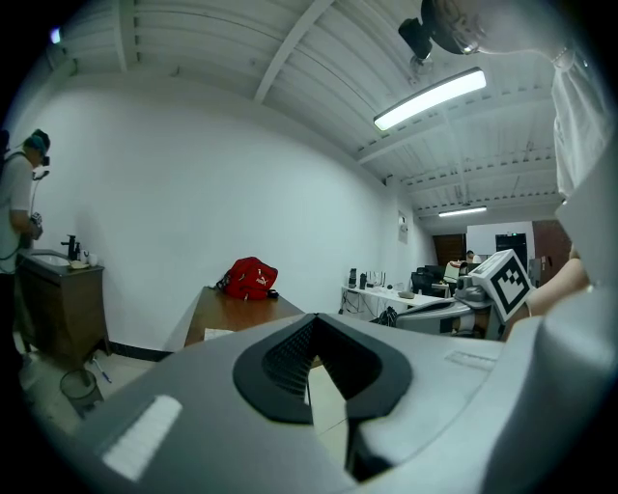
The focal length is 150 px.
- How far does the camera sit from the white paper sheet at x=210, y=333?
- 0.384 metres
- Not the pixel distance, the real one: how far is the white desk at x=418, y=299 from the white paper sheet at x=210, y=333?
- 1.692 metres
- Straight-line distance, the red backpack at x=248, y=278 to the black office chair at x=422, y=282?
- 3.358 metres
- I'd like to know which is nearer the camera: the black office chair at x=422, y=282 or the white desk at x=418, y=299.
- the white desk
